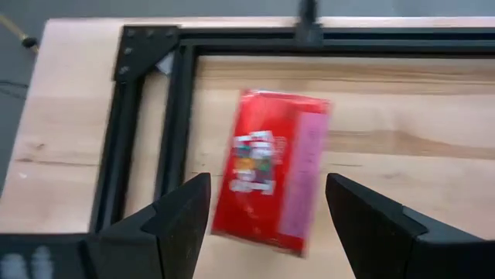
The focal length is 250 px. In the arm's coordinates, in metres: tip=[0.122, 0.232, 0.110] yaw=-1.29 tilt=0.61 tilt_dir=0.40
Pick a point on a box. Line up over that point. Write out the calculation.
Box: pixel (272, 170)
Where the gripper would land: (272, 187)
Error right in the picture ≈ 0.001 m
Error up in the picture ≈ 0.009 m
Picture right, in the arm's axes = (cos(yaw), sin(yaw)) = (cos(-1.29), sin(-1.29)) = (0.277, -0.961)
Picture up, in the arm's axes = (-sin(yaw), cos(yaw)) = (0.961, 0.277)
Move = error right × picture right + error up × picture up = 0.001 × (0.277, -0.961) + 0.009 × (0.961, 0.277) = (0.009, 0.002) m
New position = tip + move = (0.122, 0.232) + (0.009, 0.002) = (0.131, 0.234) m
Length of the move = √(0.009² + 0.002²) = 0.009 m
Lined up to begin with (within 0.02 m)? 0.009 < 0.02, so yes
